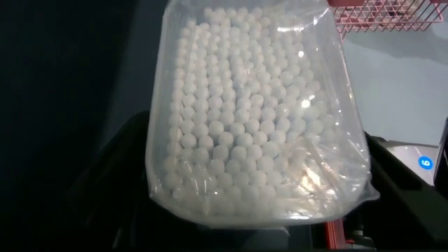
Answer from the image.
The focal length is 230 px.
real distance pixel (416, 152) to pixel (39, 179)	98.0 cm
pixel (59, 151) camera distance	16.4 cm
pixel (59, 151) to pixel (426, 164) dist	99.0 cm
